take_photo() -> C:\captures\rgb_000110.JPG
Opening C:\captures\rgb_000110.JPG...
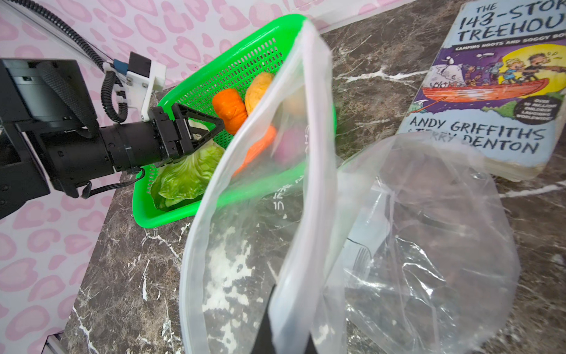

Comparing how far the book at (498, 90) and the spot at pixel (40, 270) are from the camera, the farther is the spot at pixel (40, 270).
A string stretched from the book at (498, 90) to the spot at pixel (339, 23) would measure 29.7 centimeters.
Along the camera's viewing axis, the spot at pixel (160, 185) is 32.3 centimeters out.
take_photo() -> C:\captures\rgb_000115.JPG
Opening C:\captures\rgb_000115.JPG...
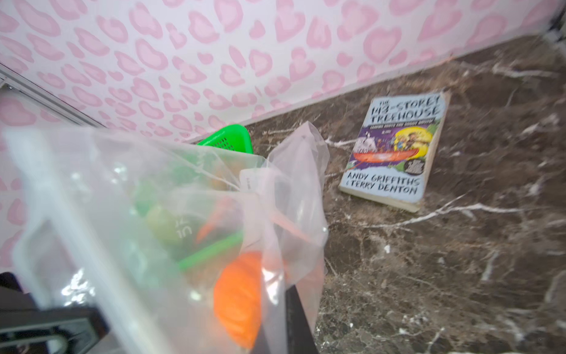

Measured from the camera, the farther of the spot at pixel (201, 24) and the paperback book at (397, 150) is the spot at pixel (201, 24).
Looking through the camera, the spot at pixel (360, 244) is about 34.2 centimeters away.
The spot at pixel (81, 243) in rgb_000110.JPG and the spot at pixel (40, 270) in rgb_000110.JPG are 9.2 centimeters apart.
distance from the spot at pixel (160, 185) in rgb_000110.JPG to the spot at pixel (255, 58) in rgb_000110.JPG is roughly 26.7 centimeters
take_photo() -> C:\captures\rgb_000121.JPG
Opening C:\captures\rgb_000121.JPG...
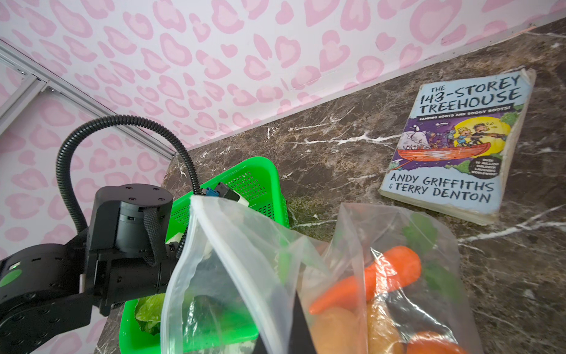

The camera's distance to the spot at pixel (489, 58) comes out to 33.7 centimeters.
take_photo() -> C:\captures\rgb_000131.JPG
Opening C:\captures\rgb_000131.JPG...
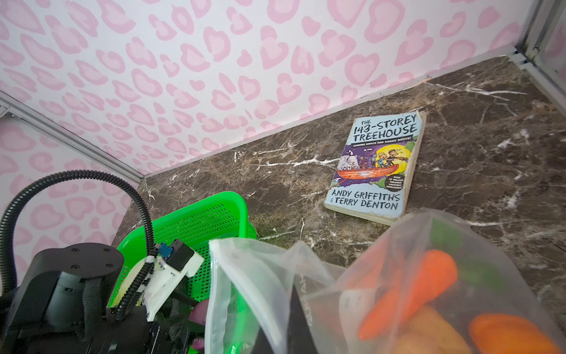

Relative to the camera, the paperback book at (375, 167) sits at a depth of 36.2 centimeters.
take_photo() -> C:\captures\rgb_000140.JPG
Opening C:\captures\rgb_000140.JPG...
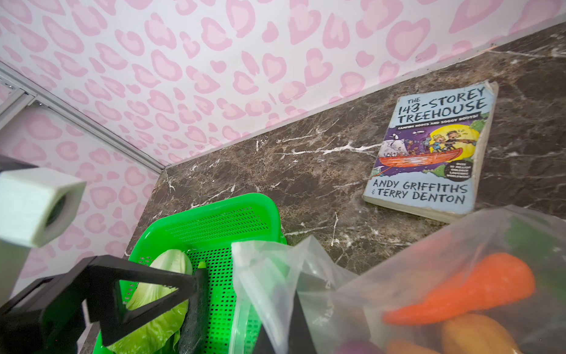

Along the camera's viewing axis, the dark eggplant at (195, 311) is 36.0 centimeters out.
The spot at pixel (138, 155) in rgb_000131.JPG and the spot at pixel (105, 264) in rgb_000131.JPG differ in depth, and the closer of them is the spot at pixel (105, 264) in rgb_000131.JPG.
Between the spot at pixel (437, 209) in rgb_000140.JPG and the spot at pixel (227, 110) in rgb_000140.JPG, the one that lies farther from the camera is the spot at pixel (227, 110) in rgb_000140.JPG.
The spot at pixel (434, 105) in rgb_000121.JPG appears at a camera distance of 32.7 centimeters.
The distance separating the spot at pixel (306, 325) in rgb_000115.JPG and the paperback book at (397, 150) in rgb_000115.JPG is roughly 35.5 centimeters.
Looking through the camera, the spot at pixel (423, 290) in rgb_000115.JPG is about 28.4 centimeters away.
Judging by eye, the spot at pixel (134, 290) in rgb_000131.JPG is 22.8 centimeters from the camera.
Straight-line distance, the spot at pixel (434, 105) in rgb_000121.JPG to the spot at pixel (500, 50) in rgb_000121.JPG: 14.0 centimeters.
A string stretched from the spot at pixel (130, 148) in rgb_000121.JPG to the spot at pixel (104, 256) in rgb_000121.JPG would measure 69.4 centimeters.
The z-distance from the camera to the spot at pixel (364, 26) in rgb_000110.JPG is 37.0 centimeters.
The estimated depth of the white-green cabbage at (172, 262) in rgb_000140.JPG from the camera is 41.0 centimeters.
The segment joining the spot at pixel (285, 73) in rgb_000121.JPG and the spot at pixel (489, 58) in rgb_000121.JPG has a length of 37.0 centimeters.
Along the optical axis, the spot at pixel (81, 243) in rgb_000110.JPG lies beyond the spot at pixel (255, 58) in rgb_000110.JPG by 22.2 centimeters.
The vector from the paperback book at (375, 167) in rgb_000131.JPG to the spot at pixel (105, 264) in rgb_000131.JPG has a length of 39.5 centimeters.
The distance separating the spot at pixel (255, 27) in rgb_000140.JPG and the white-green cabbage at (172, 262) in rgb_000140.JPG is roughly 47.1 centimeters.
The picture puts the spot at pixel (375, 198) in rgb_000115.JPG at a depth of 34.9 centimeters.
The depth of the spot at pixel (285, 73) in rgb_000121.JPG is 49.2 centimeters.
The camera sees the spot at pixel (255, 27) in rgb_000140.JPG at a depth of 41.1 centimeters.
